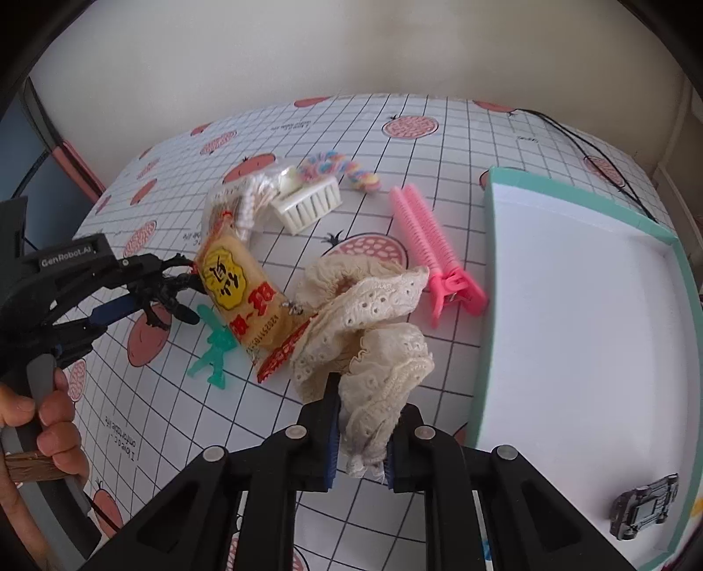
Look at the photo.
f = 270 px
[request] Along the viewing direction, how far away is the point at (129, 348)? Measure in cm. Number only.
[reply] 20
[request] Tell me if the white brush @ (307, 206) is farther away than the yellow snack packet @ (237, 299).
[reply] yes
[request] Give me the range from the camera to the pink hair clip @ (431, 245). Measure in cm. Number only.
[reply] 16
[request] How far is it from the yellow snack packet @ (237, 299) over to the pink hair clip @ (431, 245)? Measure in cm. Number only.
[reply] 12
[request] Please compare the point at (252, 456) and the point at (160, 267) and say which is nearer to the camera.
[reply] point at (252, 456)
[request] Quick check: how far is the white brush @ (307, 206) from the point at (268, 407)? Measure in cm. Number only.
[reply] 15
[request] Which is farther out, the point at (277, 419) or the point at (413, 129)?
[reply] point at (413, 129)
